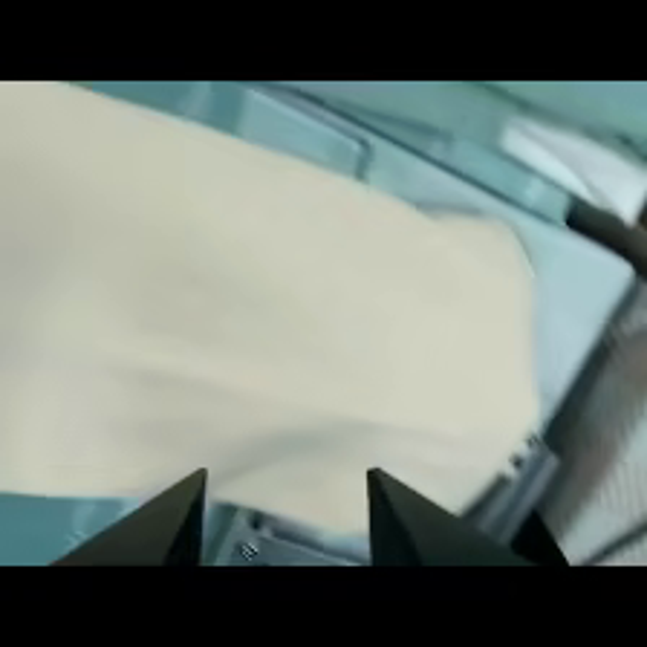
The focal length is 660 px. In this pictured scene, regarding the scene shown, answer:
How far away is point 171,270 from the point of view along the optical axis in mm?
297

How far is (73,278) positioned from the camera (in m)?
0.293

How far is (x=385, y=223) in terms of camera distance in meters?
0.301

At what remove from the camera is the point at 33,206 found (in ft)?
0.917

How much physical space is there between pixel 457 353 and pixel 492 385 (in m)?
0.027

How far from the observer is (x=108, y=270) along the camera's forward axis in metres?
0.293

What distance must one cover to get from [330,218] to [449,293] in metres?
0.069

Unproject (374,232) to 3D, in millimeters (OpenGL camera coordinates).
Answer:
(42, 58, -302)

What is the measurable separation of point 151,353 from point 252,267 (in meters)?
0.062

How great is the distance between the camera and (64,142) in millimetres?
272

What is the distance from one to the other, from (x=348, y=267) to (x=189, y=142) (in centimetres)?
8.9

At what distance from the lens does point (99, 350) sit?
306 mm

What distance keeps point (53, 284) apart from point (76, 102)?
0.077 meters

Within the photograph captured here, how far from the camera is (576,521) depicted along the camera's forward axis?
35.0 cm

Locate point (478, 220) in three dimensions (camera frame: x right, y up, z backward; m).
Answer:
(0.092, 0.065, -0.310)

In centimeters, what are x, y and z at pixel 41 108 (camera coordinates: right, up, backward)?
(-9.6, 10.1, -26.7)

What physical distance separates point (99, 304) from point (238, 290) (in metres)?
0.063

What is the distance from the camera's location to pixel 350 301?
31.3 centimetres
